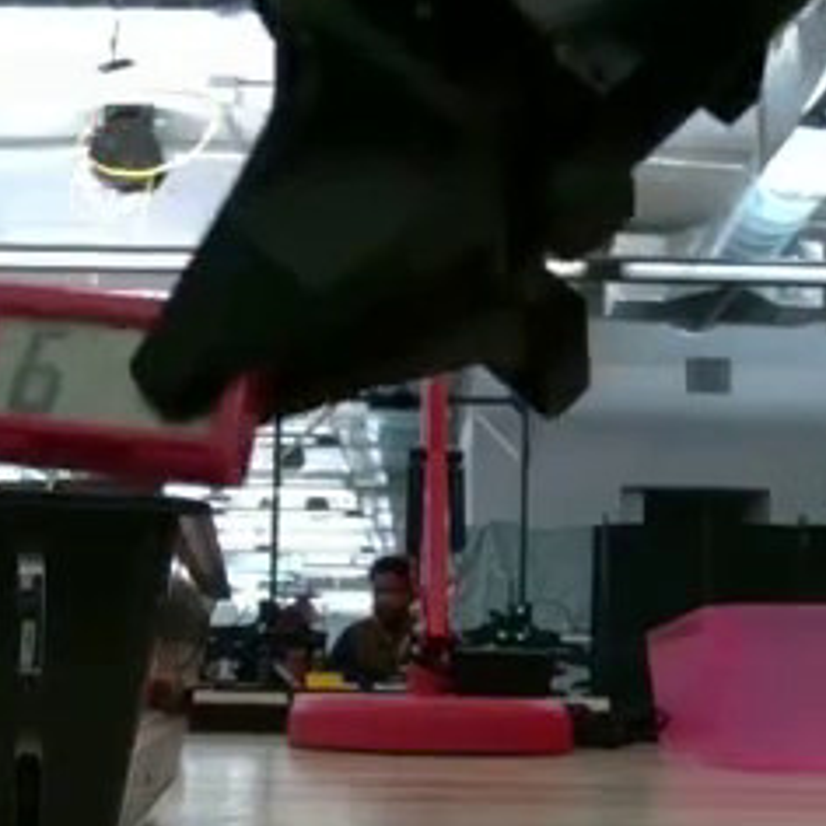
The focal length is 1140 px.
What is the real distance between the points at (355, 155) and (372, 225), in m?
0.021
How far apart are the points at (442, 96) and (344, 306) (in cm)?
4.3
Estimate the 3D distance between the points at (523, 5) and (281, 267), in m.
0.065
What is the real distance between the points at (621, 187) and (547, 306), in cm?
5.0
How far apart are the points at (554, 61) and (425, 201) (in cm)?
4.0
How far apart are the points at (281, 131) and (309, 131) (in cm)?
0.5
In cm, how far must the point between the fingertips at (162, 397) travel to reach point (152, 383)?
1.1
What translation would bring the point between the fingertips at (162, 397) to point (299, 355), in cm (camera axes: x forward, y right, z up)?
0.8, 2.7, 1.0
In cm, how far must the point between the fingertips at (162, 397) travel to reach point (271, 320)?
3.3
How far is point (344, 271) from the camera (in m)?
0.207
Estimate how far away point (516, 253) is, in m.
0.264
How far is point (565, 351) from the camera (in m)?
0.280
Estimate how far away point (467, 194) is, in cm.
20.1
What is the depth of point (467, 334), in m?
0.244
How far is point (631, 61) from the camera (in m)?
0.209
